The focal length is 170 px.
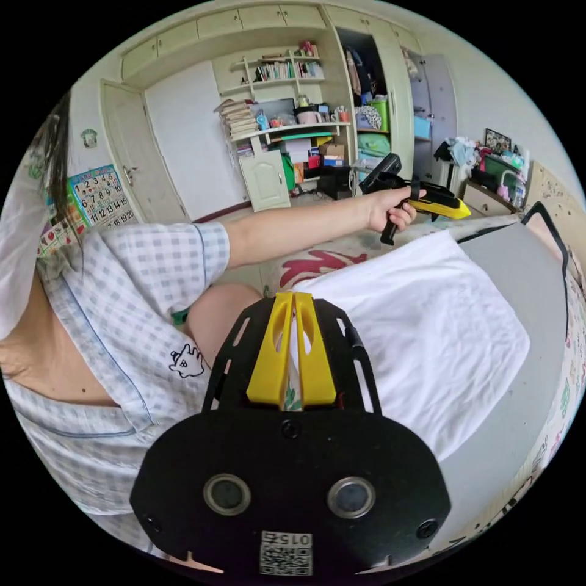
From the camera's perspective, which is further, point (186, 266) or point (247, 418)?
point (186, 266)

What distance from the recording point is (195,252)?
24.6cm

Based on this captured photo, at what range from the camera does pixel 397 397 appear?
170mm

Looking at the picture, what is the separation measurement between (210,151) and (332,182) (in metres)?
1.661

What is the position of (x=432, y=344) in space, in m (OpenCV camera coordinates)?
(0.201, 0.068, 0.193)

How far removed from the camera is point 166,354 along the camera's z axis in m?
0.238

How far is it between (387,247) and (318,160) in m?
2.253

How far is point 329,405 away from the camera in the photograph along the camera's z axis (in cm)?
5.7

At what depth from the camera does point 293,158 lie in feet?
5.707

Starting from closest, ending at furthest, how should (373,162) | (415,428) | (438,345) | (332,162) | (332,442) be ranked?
(332,442) → (415,428) → (438,345) → (373,162) → (332,162)

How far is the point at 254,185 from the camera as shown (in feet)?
5.639

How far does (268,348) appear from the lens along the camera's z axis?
0.079 metres

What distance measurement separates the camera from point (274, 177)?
172.5 centimetres

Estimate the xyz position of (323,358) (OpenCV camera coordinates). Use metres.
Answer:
(0.014, 0.027, 0.073)

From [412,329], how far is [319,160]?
248.1 centimetres

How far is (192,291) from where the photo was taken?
275 mm

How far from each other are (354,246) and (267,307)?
1.184ft

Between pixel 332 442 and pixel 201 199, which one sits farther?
pixel 201 199

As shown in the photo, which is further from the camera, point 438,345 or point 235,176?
point 235,176

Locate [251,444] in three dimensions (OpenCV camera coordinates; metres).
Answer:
(-0.012, 0.044, 0.039)

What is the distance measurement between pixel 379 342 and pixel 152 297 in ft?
1.165

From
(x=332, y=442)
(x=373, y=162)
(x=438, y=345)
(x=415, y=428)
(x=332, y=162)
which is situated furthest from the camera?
(x=332, y=162)

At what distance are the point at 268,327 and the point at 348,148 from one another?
2.392 meters
